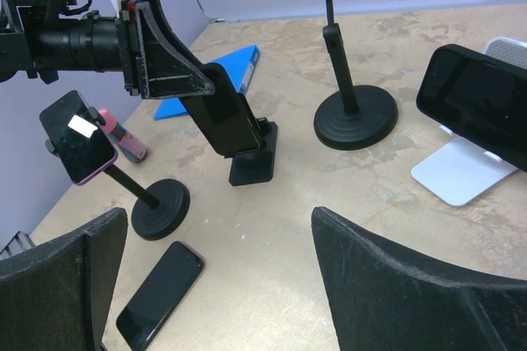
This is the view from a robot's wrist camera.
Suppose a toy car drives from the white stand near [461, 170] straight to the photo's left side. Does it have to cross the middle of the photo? Yes.
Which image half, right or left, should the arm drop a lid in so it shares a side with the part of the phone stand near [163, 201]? Left.
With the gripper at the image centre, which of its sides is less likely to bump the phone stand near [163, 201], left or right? Right.
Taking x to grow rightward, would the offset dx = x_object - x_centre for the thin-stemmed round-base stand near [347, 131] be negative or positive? Positive.
